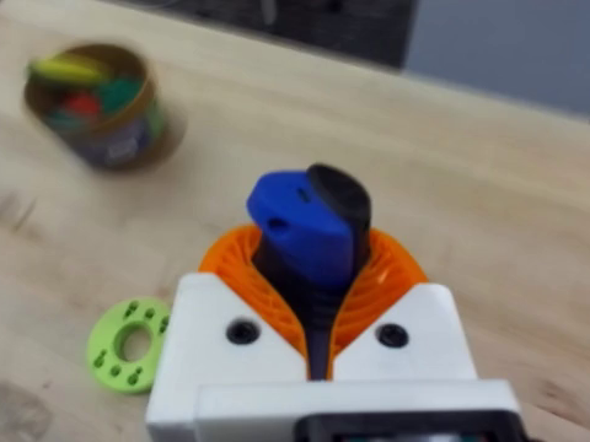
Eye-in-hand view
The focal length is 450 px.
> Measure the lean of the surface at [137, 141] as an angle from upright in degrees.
6°
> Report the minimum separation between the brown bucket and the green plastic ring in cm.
17.1 cm
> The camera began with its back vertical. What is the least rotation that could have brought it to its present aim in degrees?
62°
